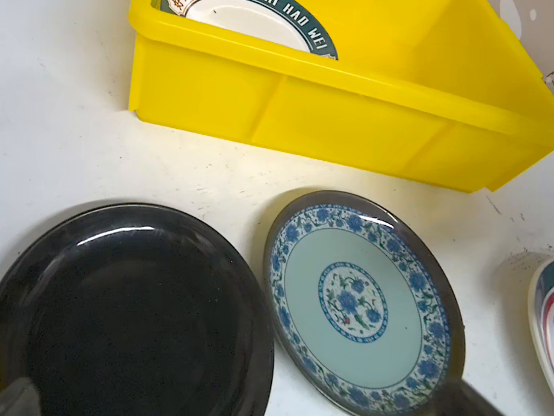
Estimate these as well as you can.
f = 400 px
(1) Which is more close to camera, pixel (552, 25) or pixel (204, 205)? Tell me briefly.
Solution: In the depth comparison of pixel (552, 25) and pixel (204, 205), the closer one is pixel (204, 205).
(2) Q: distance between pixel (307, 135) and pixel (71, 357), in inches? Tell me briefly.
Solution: From pixel (307, 135) to pixel (71, 357) it is 8.8 in.
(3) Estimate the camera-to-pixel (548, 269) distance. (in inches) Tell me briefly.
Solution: In this image, the depth of pixel (548, 269) is roughly 14.7 in.
